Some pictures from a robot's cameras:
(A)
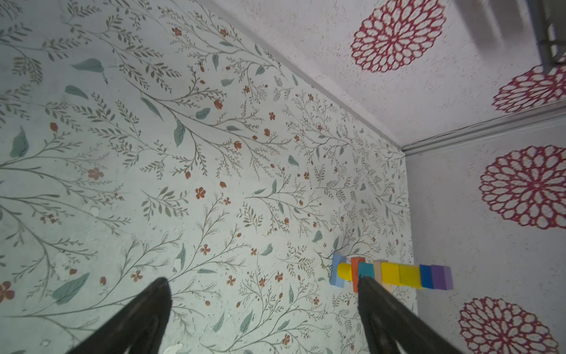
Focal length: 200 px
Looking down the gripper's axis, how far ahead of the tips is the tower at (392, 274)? 16.7 cm
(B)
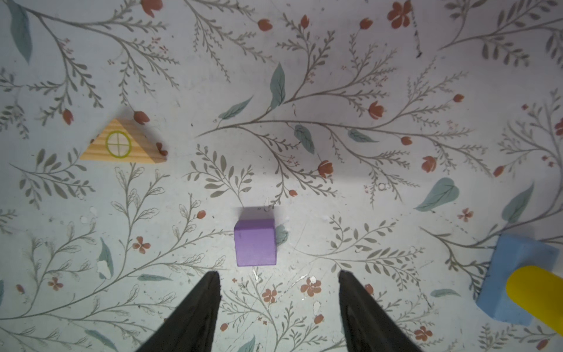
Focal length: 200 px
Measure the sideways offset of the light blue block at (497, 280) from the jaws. 17.0 cm right
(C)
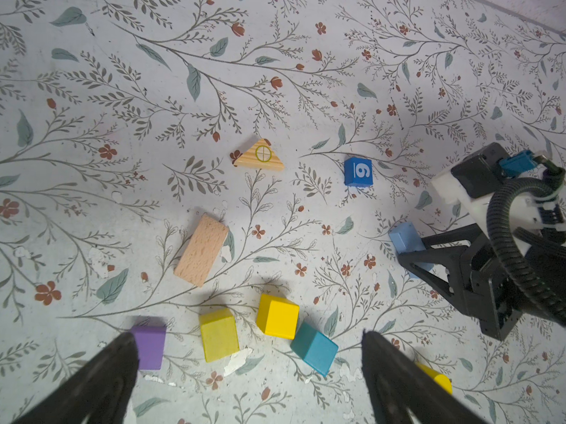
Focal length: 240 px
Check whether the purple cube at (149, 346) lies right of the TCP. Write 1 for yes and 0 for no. 0
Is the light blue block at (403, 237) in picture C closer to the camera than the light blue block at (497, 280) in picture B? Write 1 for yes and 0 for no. 0
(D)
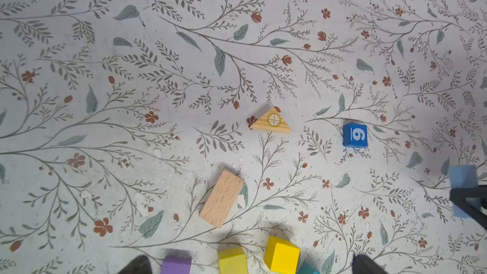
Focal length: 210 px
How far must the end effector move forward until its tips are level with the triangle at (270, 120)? 20.5 cm
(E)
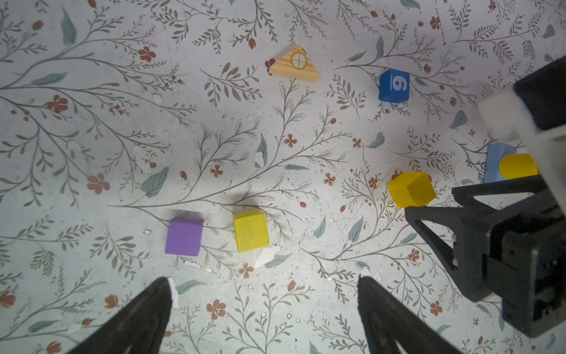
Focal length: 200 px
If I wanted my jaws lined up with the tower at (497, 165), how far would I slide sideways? 31.6 cm right
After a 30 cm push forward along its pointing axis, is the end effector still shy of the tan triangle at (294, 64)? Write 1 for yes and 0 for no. 0
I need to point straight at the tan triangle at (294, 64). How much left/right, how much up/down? 3.2 cm right and 9.2 cm up
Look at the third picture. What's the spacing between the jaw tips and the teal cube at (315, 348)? 16.7 cm
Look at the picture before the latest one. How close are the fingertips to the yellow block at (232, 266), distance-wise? 15.7 cm
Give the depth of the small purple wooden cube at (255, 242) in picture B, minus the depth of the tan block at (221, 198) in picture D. -10.9 cm
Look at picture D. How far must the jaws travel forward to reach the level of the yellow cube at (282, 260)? 10.2 cm
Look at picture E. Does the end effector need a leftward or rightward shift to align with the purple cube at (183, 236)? left
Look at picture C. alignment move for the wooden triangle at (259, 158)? 0.9 cm right and 1.9 cm up
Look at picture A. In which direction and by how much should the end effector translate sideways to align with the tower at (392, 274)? 21.8 cm right
